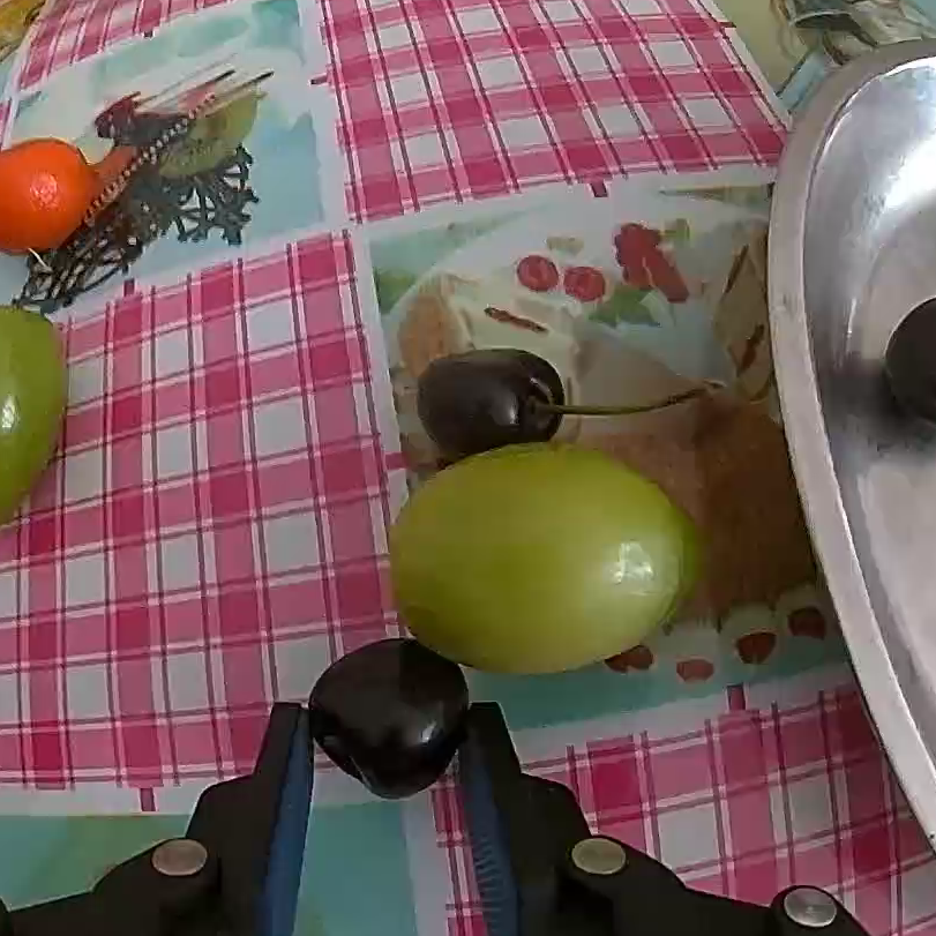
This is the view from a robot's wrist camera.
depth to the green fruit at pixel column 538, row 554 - 4 inches.
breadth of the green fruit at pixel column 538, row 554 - 2 inches.
